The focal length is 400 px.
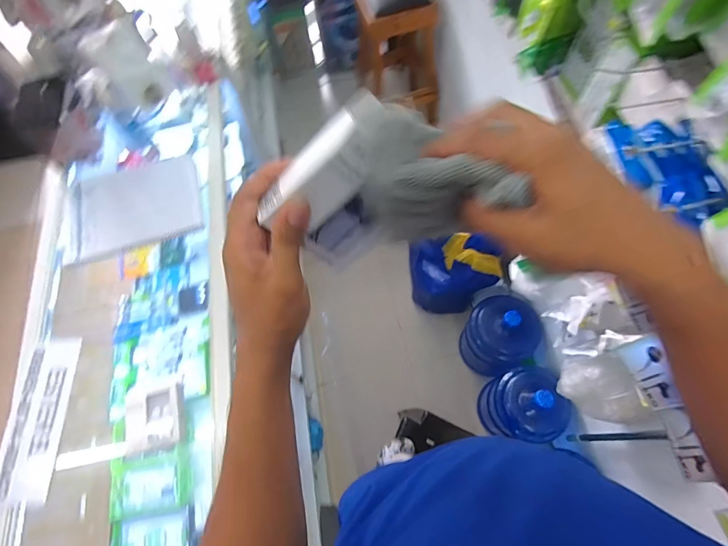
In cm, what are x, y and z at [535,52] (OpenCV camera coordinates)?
(34.5, -44.4, 81.1)

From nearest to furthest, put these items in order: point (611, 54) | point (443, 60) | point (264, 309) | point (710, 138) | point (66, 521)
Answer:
1. point (264, 309)
2. point (710, 138)
3. point (611, 54)
4. point (66, 521)
5. point (443, 60)

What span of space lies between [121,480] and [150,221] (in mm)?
596

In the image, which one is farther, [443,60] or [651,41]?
[443,60]

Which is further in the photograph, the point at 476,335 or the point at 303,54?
the point at 303,54

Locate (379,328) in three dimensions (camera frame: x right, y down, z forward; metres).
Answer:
(0.072, 0.257, 1.873)

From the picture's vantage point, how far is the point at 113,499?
0.90 meters

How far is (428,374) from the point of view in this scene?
1804 mm

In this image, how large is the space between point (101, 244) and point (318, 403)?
105.0 centimetres

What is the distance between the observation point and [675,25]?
52.1cm

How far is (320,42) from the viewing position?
250.0 cm

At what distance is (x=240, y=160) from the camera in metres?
1.19

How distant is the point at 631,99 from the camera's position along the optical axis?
2.310 feet

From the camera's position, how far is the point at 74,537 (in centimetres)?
89.0

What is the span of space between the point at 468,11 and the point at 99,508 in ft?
6.46

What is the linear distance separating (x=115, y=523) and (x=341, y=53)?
7.964 feet

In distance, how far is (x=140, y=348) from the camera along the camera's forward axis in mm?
1023

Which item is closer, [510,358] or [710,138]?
[710,138]

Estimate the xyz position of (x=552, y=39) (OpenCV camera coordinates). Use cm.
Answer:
(36.7, -45.5, 78.5)

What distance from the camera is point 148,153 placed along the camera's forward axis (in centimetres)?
91.5

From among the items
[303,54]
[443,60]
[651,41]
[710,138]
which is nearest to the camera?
[710,138]

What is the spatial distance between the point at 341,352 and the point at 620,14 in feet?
5.08
